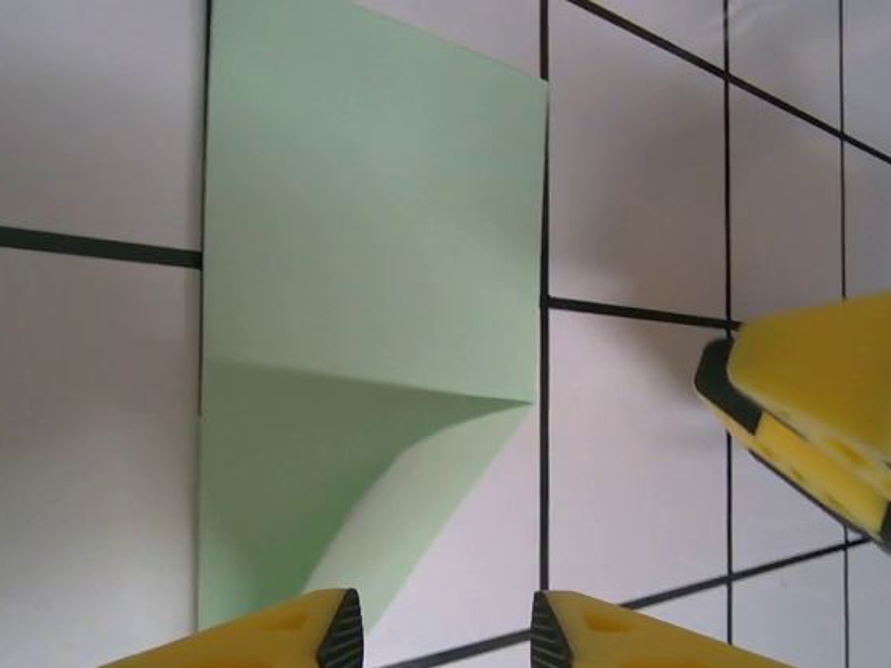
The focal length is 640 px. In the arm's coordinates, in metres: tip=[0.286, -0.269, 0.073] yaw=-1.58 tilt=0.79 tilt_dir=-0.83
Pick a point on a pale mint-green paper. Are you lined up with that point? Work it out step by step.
Pale mint-green paper: pixel (374, 160)
Where the gripper would land, going straight down: (278, 544)
Error right in the image ≈ 0.023 m
Error up in the image ≈ 0.094 m
Image right, in the arm's axes = (cos(yaw), sin(yaw)) = (cos(-1.58), sin(-1.58)) = (-0.009, -1.000)
Image up, in the arm's axes = (-sin(yaw), cos(yaw)) = (1.000, -0.009)
Move = error right × image right + error up × image up = 0.023 × (-0.009, -1.000) + 0.094 × (1.000, -0.009) = (0.094, -0.024) m
Goal = tip + move = (0.286, -0.269) + (0.094, -0.024) = (0.380, -0.293) m
Length of the move = √(0.094² + (-0.024)²) = 0.097 m
Lined up (within 0.02 m)? 0.097 ≥ 0.02, so no
